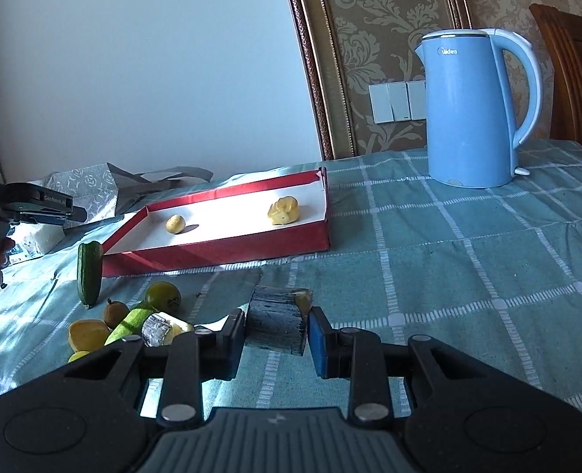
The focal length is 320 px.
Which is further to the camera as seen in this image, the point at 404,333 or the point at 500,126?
the point at 500,126

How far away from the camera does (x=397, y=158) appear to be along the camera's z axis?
0.591 meters

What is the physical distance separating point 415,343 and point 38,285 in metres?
0.549

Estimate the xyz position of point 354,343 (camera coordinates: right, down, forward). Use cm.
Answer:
(1.8, 3.0, 8.8)

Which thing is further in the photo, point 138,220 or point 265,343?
point 138,220

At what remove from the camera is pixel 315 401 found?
0.187m

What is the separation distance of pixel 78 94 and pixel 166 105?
13.42 inches

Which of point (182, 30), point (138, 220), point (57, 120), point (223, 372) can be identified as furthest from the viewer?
point (57, 120)

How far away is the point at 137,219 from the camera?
0.509 m

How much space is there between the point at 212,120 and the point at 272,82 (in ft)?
0.616

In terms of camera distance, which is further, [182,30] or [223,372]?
[182,30]

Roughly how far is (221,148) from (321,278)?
641mm

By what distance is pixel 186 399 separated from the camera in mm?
60

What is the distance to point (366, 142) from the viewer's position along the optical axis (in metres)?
0.721

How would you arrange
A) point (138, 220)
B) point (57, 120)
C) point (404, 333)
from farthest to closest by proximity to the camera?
point (57, 120) → point (138, 220) → point (404, 333)

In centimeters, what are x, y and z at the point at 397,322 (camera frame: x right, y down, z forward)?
(8.1, 6.5, 23.5)

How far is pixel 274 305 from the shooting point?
0.431 ft

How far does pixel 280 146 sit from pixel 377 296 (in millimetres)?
636

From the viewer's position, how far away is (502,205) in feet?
1.187

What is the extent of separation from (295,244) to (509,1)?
86.6 cm

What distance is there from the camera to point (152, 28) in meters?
0.710

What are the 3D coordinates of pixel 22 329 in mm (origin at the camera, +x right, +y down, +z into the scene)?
(-340, 119, 303)

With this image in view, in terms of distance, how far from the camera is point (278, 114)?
2.597 feet
